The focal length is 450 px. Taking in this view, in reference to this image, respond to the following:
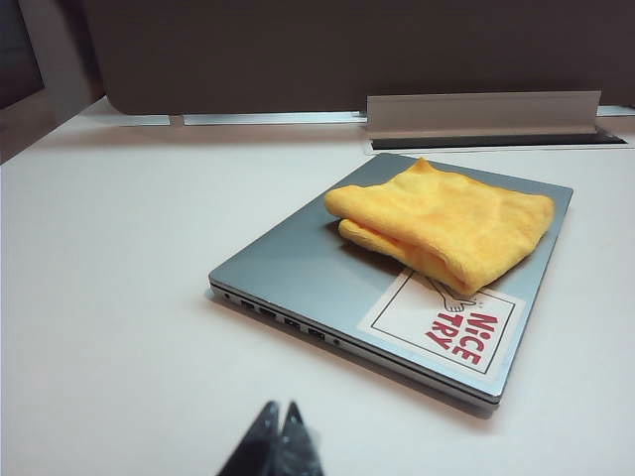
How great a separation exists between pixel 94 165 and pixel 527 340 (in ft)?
1.923

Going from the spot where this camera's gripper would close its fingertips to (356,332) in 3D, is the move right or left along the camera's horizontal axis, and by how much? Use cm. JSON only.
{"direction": "right", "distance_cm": 3.0}

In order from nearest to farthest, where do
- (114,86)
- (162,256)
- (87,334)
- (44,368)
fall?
(44,368), (87,334), (162,256), (114,86)

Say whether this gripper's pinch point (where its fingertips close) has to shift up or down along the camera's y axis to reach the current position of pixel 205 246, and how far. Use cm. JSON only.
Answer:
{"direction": "up", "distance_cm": 3.1}

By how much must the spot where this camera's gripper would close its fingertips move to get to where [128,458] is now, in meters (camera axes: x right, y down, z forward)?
(-0.098, 0.082, 0.152)

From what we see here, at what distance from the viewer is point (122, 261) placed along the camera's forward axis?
1.362 feet

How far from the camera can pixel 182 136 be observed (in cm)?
74.0

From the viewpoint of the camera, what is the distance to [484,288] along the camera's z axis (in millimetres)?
340

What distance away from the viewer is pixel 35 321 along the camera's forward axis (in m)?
0.344

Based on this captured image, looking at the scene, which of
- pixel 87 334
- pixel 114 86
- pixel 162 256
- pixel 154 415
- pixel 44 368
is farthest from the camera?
pixel 114 86

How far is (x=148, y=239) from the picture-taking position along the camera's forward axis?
0.449 meters

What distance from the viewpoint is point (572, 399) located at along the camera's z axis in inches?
10.88

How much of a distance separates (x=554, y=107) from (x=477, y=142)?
0.513 feet

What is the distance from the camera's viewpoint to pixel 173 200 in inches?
20.78

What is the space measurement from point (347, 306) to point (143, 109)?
61.7 centimetres

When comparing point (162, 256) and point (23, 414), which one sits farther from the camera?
point (162, 256)

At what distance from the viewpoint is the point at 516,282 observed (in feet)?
1.139

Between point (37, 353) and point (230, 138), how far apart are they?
1.586 feet

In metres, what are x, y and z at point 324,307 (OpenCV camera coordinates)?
(-0.001, 0.049, 0.321)

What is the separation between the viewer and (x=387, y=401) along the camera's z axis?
10.90 inches

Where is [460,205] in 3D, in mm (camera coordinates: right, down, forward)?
(122, -30, 406)

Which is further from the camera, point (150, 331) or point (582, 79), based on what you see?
point (582, 79)

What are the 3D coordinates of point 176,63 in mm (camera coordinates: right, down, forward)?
(-240, -281, 725)

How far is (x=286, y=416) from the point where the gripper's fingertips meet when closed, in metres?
0.186

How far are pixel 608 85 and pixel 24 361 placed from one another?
885mm

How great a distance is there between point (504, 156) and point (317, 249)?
0.385 metres

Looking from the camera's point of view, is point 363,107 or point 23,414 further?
point 363,107
